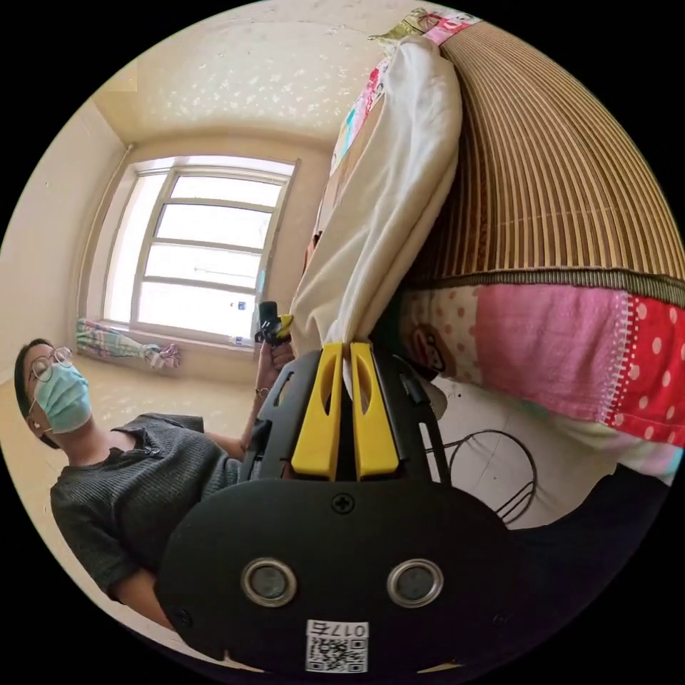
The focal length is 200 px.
How far away does the point at (169, 351) sit from the point where this was shot? Roughly 1.4 m
How far away does the point at (183, 303) sit from the point where this was shot? Roughly 1.7 m
How far away does the point at (217, 412) sit from the point where this was shot? Roughly 1.3 m
How far away does the point at (244, 307) sit from the point where this was shot? Roughly 1.8 m
How far away does the point at (224, 194) sit from the point where this was shot? Roughly 1.6 m
How far away does the point at (272, 203) sit from the point where this was shot? Roughly 1.8 m
Using depth, how far is the point at (169, 351) from the point at (272, 203)? Roughly 1.8 m
Where along the depth axis is the point at (478, 427), counting from the camera? Roughly 0.7 m
